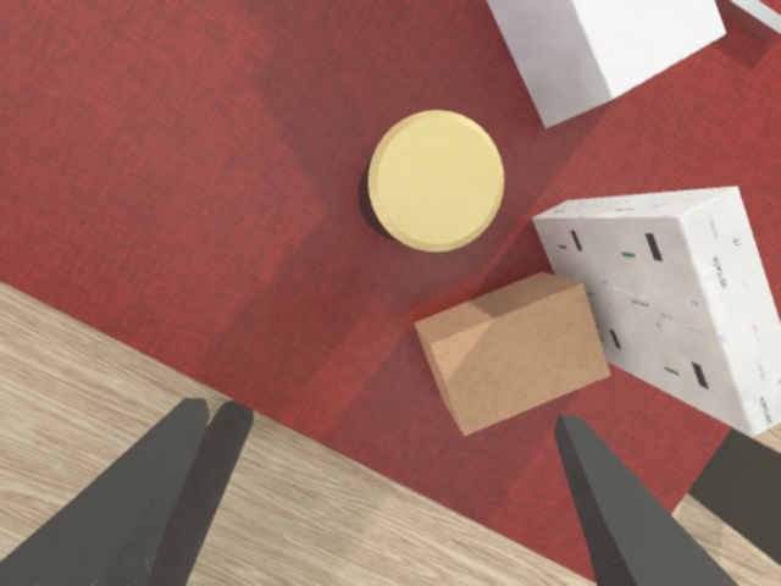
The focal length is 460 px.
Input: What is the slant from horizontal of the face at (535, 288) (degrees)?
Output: 90
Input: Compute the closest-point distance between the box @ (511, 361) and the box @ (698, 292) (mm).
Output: 9
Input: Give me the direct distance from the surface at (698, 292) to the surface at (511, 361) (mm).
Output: 117
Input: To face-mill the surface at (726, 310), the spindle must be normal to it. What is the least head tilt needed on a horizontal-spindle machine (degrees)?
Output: 90
